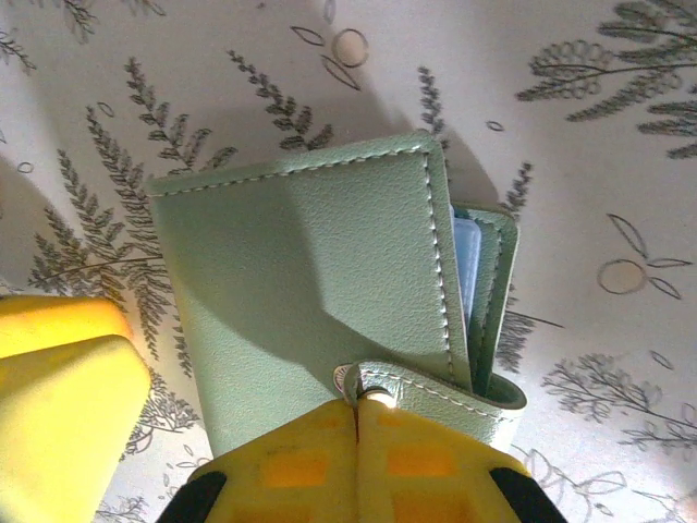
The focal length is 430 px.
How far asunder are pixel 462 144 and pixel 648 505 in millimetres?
100

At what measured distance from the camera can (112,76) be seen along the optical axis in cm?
10.6

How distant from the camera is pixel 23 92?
0.116 metres

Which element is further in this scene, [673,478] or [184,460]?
[184,460]

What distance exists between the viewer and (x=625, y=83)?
7.6 cm

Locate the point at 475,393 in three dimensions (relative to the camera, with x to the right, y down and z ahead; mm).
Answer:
(28, 30, 96)

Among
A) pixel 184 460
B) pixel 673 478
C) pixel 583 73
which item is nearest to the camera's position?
pixel 583 73

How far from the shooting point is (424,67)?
84 millimetres

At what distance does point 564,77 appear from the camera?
0.078 metres

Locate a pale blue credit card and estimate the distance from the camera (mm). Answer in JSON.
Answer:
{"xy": [466, 259], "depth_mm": 86}

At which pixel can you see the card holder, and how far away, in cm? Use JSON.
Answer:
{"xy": [306, 282], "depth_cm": 9.0}

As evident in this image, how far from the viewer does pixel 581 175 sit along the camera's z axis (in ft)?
0.272

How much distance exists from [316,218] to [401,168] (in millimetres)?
19

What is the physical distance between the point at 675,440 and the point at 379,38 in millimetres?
111

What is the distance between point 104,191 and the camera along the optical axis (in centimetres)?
12.0

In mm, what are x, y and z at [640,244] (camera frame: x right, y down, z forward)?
(58, -3, 84)

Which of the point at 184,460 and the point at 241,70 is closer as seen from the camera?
the point at 241,70

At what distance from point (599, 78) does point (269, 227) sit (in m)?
0.068

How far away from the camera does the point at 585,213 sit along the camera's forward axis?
85 mm
